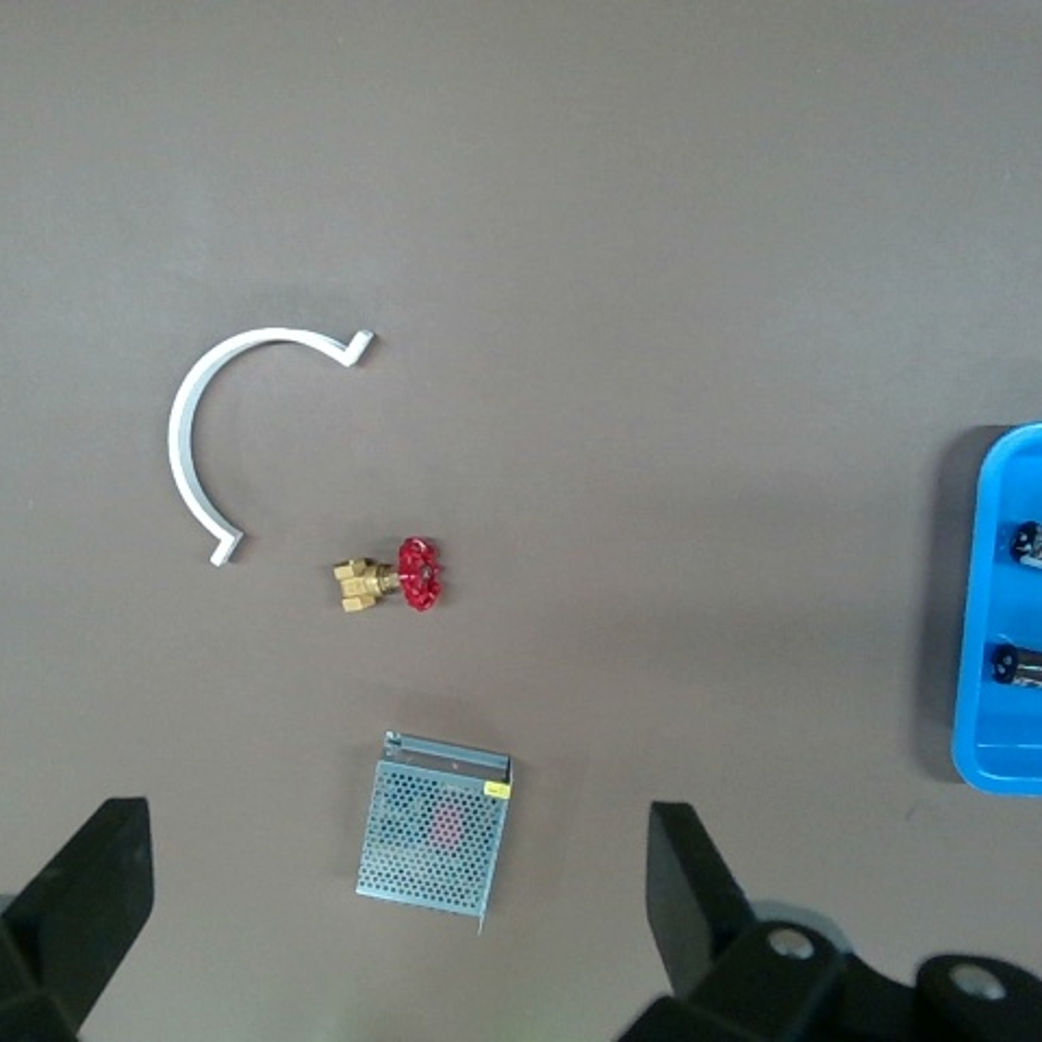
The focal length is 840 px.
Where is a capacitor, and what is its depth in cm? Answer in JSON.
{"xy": [1021, 667], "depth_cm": 58.2}
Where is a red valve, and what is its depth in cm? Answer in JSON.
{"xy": [417, 569], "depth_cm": 58.5}
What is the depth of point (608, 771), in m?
0.642
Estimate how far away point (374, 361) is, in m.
0.604
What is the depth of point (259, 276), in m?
0.599
